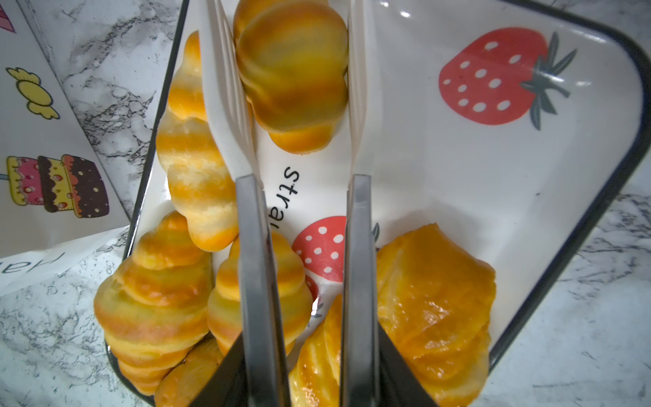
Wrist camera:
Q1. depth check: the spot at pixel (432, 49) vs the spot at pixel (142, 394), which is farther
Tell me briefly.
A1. Looks like the spot at pixel (142, 394).

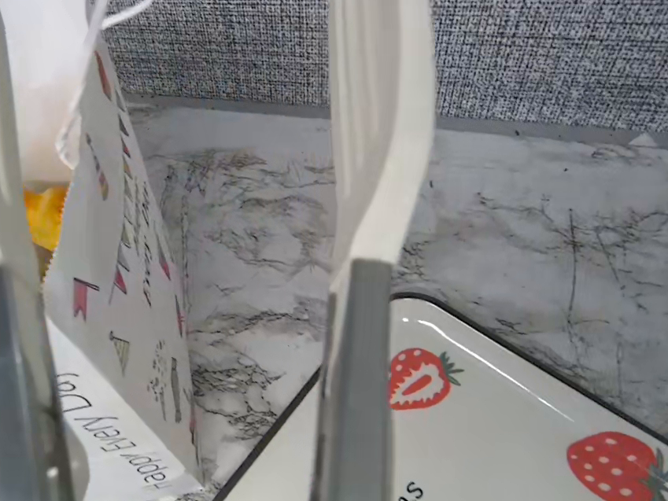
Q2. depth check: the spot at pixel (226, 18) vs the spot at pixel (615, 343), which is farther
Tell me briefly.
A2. Looks like the spot at pixel (226, 18).

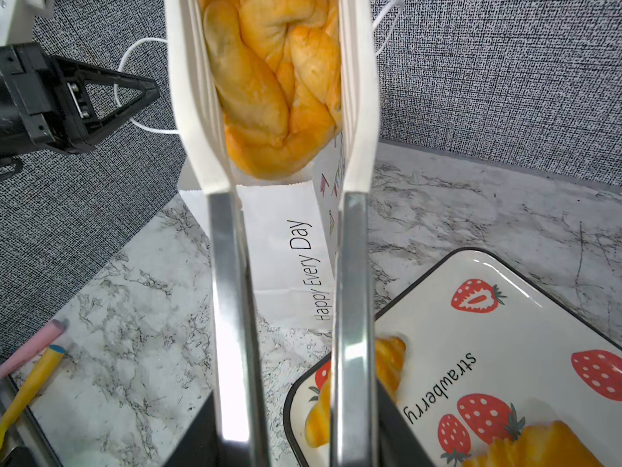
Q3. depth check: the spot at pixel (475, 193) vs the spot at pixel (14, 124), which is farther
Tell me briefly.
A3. Looks like the spot at pixel (475, 193).

